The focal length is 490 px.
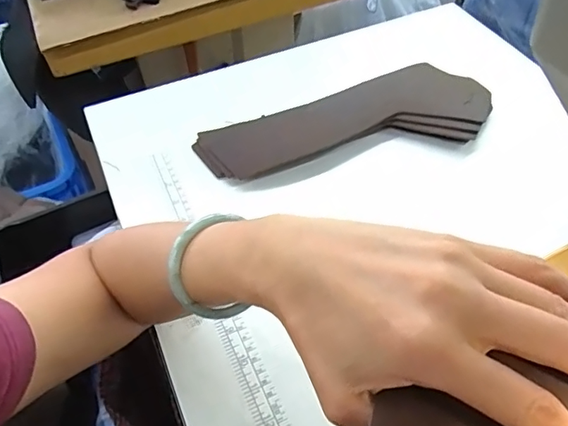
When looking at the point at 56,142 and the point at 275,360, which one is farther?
the point at 56,142

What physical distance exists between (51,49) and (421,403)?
0.644 m

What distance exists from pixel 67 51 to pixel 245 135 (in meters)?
0.309

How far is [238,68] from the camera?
61.1 centimetres

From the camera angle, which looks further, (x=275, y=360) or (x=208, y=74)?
(x=208, y=74)

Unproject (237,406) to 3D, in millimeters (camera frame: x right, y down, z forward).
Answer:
(-35, 143, 363)

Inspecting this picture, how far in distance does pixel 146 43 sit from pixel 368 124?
1.173 feet

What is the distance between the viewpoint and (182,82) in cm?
59.5

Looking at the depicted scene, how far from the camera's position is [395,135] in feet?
1.733

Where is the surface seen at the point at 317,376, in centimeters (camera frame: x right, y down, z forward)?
(1.3, 6.4, 19.0)

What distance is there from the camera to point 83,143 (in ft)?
3.750

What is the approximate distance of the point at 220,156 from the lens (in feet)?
1.679

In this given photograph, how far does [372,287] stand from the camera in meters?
0.182

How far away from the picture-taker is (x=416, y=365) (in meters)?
0.166

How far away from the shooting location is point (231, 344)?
1.287 ft

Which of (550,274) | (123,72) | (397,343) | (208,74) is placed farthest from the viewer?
(123,72)

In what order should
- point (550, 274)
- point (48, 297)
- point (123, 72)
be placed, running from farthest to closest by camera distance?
point (123, 72) > point (48, 297) > point (550, 274)

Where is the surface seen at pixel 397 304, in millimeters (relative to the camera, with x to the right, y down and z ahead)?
(40, 32, 173)

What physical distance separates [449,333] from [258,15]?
678 millimetres

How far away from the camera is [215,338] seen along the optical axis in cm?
39.4

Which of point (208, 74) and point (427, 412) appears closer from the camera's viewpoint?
point (427, 412)

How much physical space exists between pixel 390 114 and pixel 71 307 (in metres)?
0.372

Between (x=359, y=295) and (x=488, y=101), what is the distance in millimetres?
435
